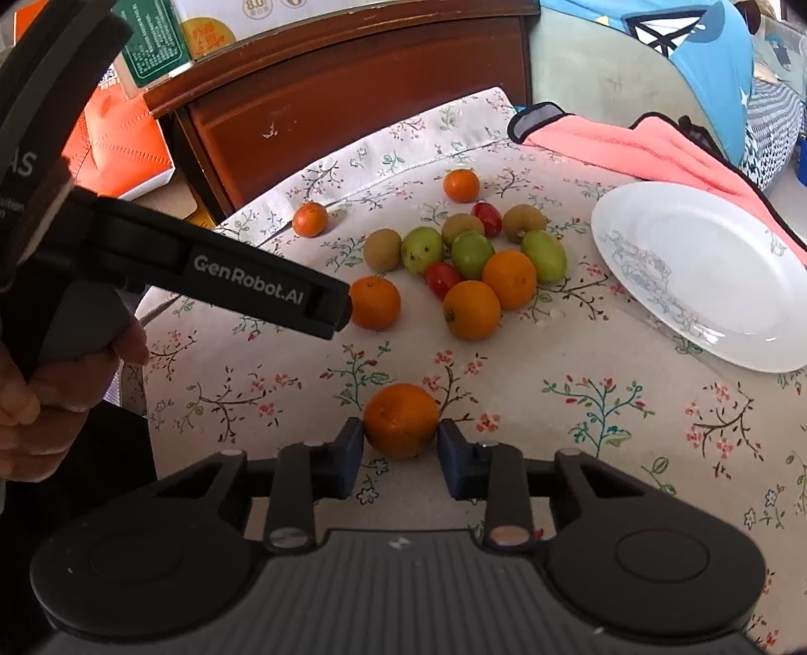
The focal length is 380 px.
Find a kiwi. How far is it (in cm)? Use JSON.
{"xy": [382, 246], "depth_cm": 24.0}
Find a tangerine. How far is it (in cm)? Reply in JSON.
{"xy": [402, 417], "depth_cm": 13.3}
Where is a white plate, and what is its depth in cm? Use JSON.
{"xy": [707, 267], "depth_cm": 19.4}
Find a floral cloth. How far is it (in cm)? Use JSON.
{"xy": [578, 367], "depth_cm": 17.6}
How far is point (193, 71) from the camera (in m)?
0.219
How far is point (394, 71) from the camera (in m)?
0.329
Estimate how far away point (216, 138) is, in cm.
28.4
